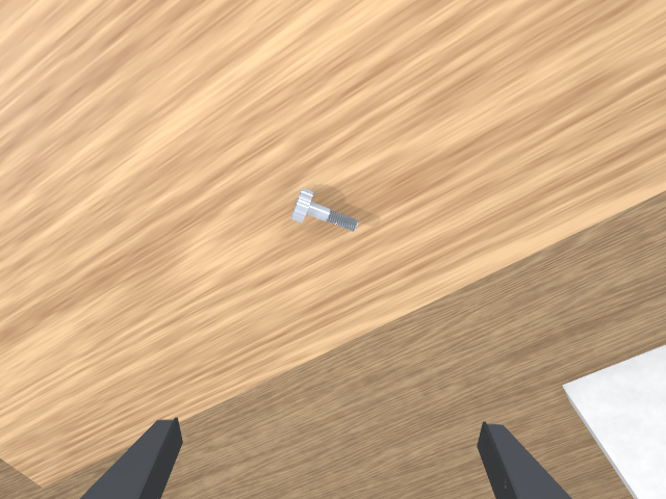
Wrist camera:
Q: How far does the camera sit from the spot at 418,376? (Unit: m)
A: 1.344
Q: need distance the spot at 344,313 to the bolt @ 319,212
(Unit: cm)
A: 8.1
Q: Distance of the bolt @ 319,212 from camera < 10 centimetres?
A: no
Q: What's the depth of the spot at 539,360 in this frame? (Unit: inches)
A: 51.5
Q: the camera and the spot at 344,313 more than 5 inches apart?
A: yes
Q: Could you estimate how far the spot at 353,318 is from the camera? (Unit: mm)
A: 278
